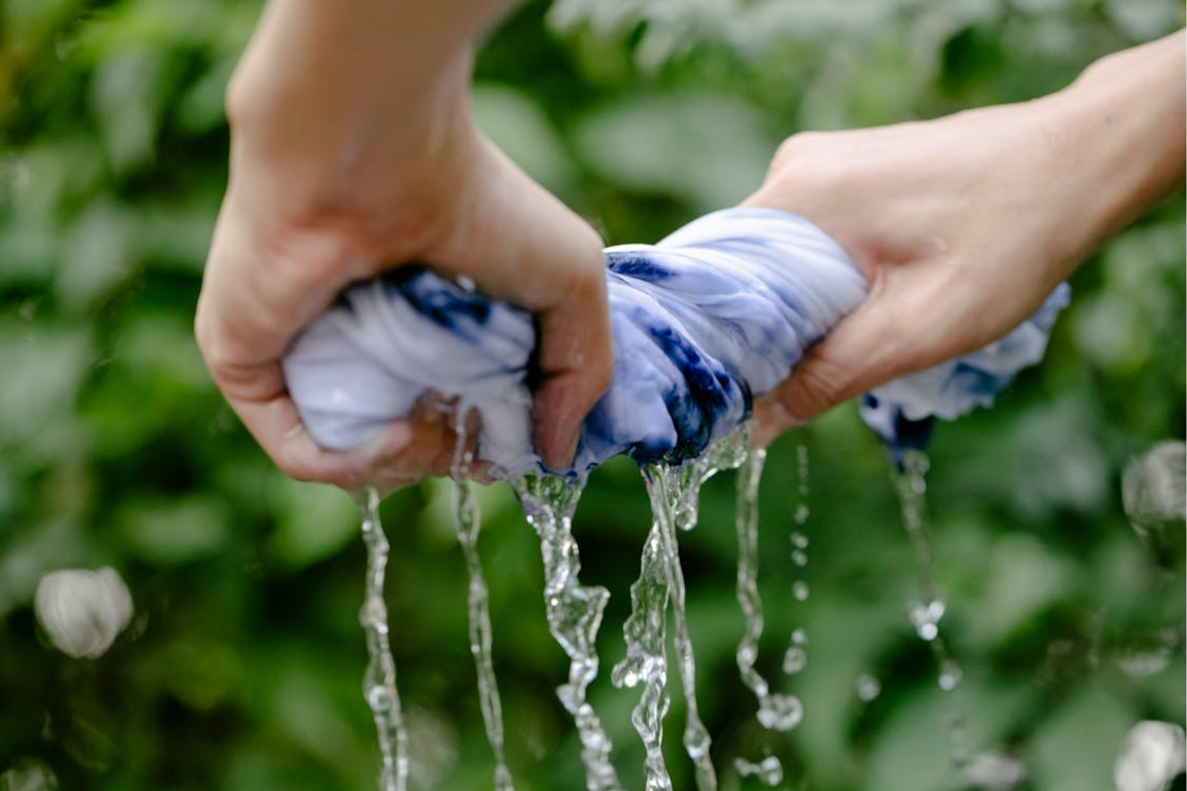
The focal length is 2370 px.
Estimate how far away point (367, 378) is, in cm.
88.1
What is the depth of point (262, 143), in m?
0.813
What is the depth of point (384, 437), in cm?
89.4
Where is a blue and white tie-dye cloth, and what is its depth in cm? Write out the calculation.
Position in the image: (664, 345)
Endpoints: (284, 363), (1050, 322)
Span in the image = √((1050 - 284)² + (363 - 322)²) = 767 px
Actual span ≈ 31.0 cm
Distance = focal length · actual span / span in the image = 2370 · 31.0 / 767 = 95.8 cm
